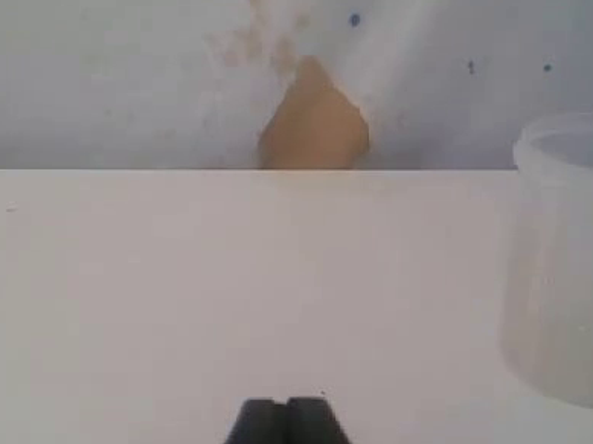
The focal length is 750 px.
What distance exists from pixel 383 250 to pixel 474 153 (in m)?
0.24

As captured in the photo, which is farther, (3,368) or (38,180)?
(38,180)

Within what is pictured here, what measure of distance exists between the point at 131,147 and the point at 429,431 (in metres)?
0.46

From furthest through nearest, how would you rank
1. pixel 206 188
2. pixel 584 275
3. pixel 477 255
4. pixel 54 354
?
pixel 206 188 → pixel 477 255 → pixel 54 354 → pixel 584 275

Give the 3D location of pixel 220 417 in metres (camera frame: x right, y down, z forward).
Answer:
(-0.042, 0.107, 0.406)

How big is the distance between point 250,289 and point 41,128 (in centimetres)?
33.0

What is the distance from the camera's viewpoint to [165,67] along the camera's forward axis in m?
0.71

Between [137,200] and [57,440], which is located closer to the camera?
[57,440]

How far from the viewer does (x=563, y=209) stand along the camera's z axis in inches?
14.90

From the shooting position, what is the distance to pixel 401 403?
0.42 metres

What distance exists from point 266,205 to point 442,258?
0.537ft

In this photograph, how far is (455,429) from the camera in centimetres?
40.2

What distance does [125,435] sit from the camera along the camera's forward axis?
15.41 inches

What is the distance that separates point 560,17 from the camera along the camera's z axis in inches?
28.12

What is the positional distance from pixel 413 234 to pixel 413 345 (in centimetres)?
15.3

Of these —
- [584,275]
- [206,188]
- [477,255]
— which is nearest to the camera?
[584,275]

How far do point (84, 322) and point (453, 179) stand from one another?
378 millimetres

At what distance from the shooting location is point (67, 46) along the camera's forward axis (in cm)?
69.4

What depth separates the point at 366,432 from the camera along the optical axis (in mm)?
398

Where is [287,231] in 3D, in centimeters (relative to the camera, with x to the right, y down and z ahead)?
(-0.7, 0.7, 60.6)

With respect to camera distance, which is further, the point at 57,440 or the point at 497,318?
the point at 497,318

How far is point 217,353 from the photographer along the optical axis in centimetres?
45.8

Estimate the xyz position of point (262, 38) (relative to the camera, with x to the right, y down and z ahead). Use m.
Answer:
(-0.031, -0.170, 0.704)
